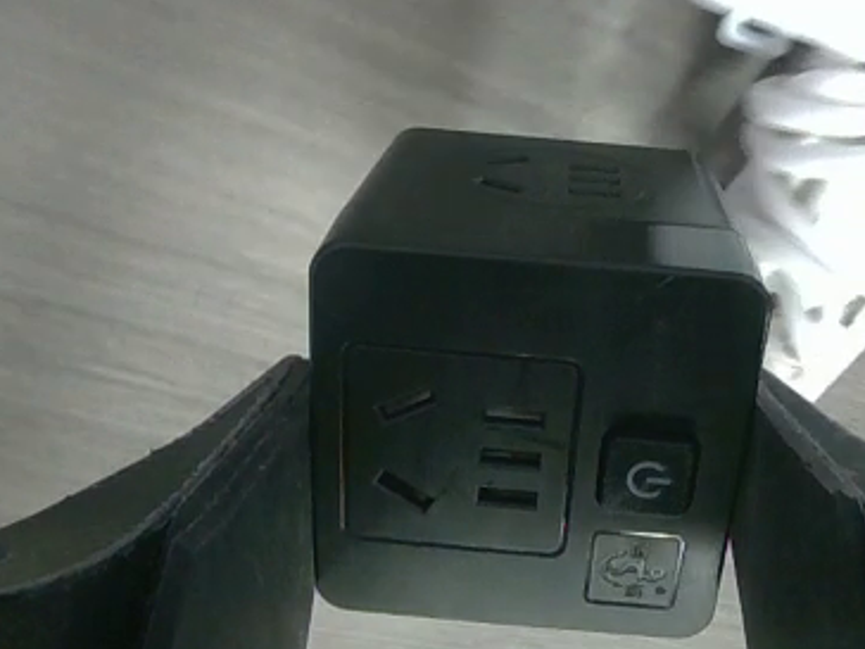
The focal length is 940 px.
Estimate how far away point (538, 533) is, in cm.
12.6
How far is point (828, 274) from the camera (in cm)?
24.2
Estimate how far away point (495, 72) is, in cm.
22.8
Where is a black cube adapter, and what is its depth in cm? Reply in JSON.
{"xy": [540, 310], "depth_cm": 11.7}
